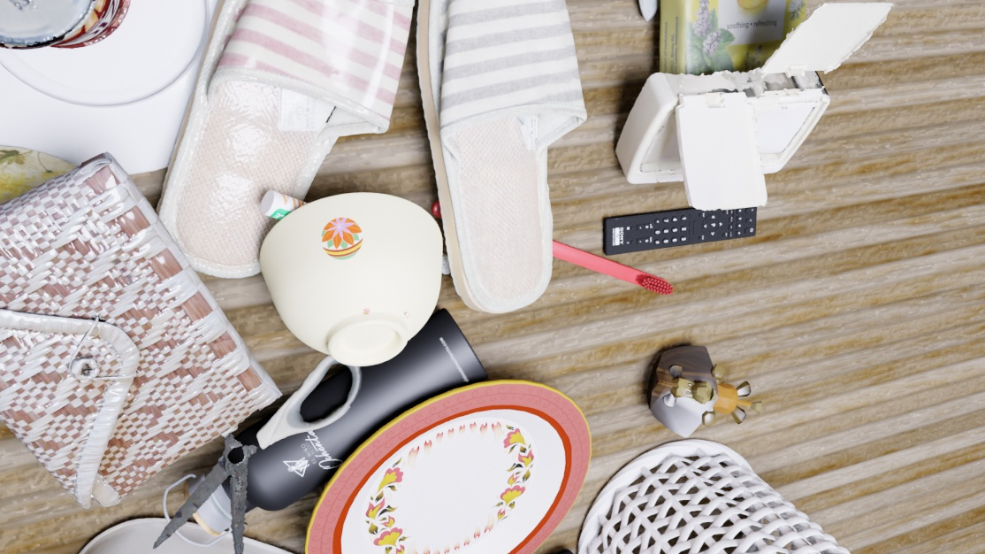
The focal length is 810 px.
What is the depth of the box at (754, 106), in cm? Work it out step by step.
Edge pixels: (628, 181), (891, 5)
Actual span ≈ 21.7 cm
Apparent span = √((891 − 628)² + (181 − 5)²) = 316 px
Distance = focal length × actual span / apparent span = 810 × 21.7 / 316 = 55.6 cm
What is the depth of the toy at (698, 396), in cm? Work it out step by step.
Edge pixels: (649, 402), (761, 402)
Actual span ≈ 9.4 cm
Apparent span = 761 − 649 = 112 px
Distance = focal length × actual span / apparent span = 810 × 9.4 / 112 = 68.0 cm
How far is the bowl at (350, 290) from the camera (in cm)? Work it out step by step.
Edge pixels: (258, 259), (442, 258)
Actual span ≈ 11.8 cm
Apparent span = √((442 − 258)² + (259 − 258)²) = 184 px
Distance = focal length × actual span / apparent span = 810 × 11.8 / 184 = 51.9 cm
